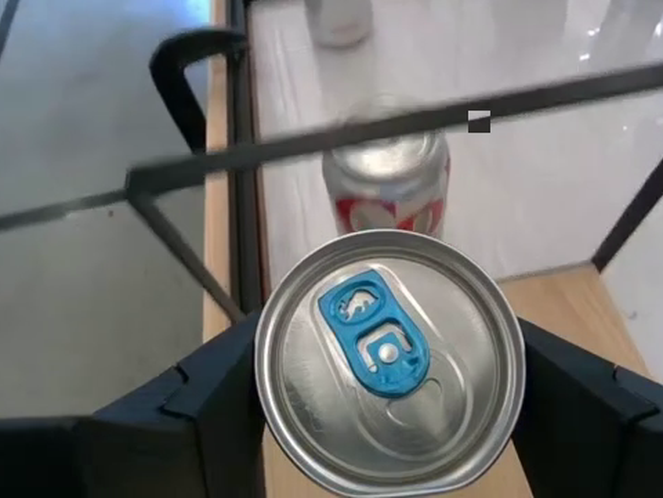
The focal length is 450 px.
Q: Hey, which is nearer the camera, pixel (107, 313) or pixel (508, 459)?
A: pixel (508, 459)
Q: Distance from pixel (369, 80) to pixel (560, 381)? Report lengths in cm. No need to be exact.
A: 39 centimeters
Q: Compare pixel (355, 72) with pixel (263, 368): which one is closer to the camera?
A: pixel (263, 368)
